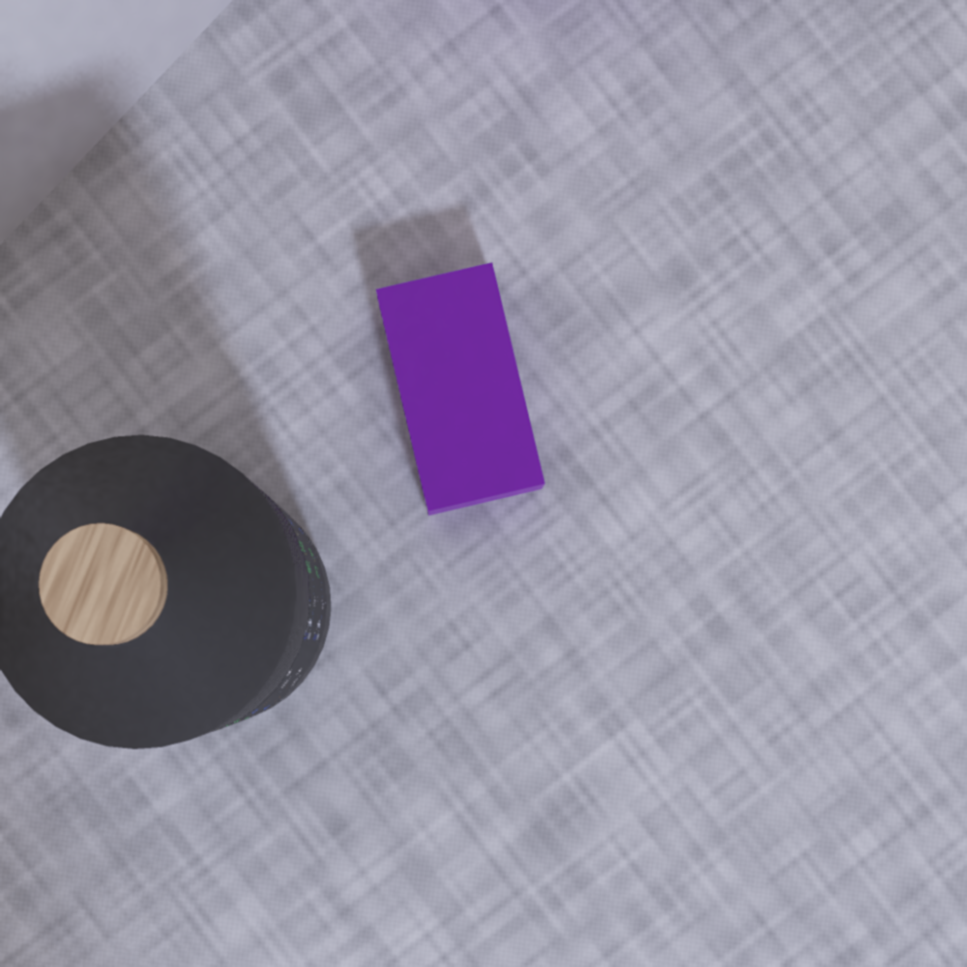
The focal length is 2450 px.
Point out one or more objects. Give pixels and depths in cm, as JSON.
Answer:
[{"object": "bottle", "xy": [155, 594], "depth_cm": 60.7}]

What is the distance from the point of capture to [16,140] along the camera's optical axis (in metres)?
0.842

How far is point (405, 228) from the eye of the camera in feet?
3.046

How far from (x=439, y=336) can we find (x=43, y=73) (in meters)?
0.176

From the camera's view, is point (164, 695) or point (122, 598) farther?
point (164, 695)

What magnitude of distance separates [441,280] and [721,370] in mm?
114

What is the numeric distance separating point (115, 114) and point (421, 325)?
14.3 cm

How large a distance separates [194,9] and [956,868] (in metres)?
0.426

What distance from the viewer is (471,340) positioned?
35.26 inches

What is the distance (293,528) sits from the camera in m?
0.772

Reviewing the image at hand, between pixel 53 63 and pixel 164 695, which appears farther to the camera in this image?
pixel 53 63

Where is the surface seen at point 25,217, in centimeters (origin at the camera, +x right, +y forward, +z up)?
(-17.3, 92.5, 10.1)

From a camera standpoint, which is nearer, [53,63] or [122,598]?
[122,598]

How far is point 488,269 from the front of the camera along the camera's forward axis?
35.33 inches

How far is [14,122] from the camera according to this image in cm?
82.5

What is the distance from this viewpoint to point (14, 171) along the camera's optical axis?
868mm

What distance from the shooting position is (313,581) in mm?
794

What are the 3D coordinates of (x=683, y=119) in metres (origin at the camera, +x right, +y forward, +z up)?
(0.076, 0.933, 0.139)
